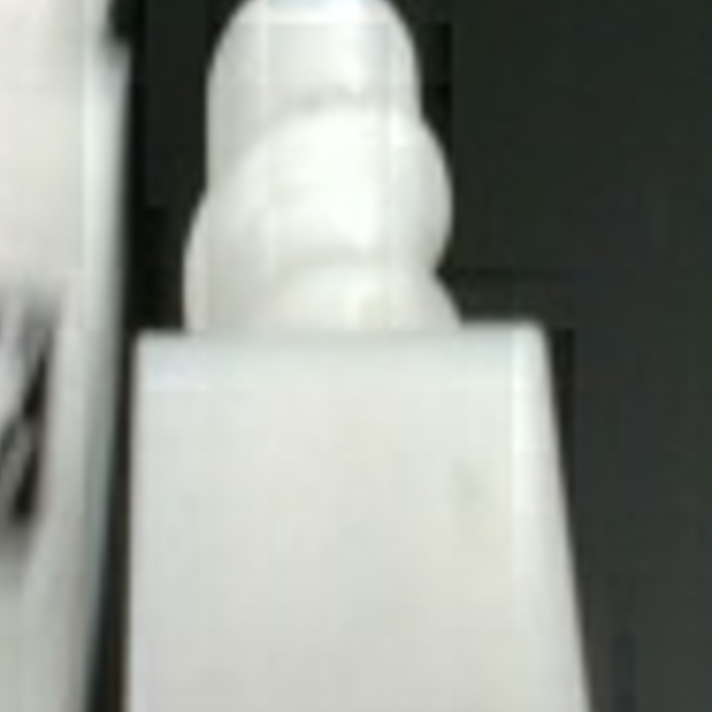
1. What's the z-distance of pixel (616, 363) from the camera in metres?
0.193
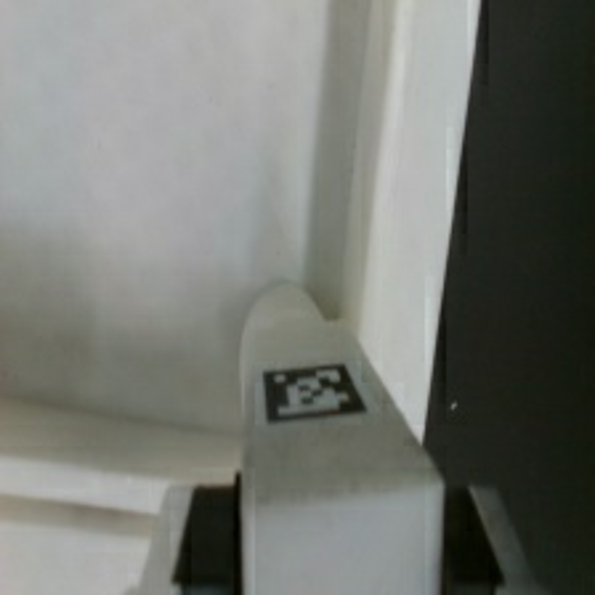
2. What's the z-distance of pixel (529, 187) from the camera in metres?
0.173
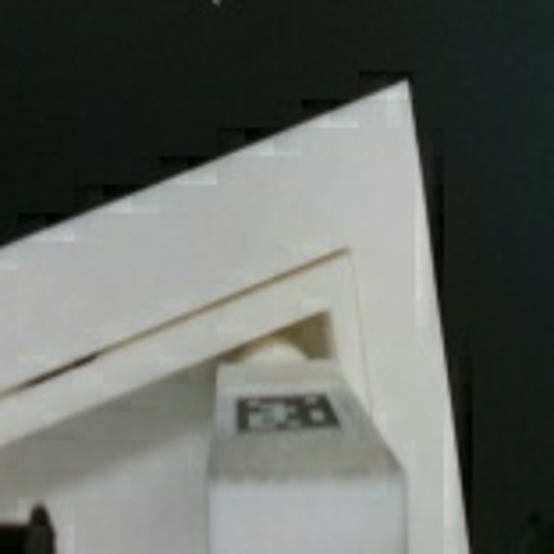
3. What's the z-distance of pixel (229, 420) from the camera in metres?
0.108
